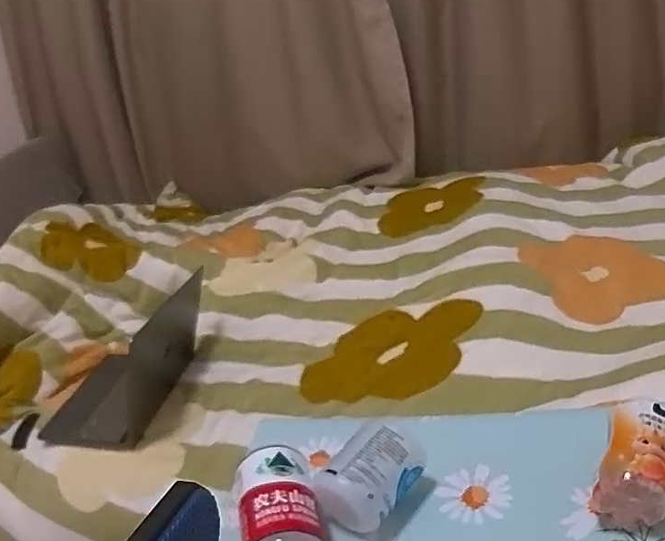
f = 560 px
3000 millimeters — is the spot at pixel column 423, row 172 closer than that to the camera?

yes

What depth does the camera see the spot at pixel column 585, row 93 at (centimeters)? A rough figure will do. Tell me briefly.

The spot at pixel column 585, row 93 appears at a camera distance of 144 centimeters.

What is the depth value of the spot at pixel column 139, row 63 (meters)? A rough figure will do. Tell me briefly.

The range from the camera to the spot at pixel column 139, row 63 is 1.60 meters.

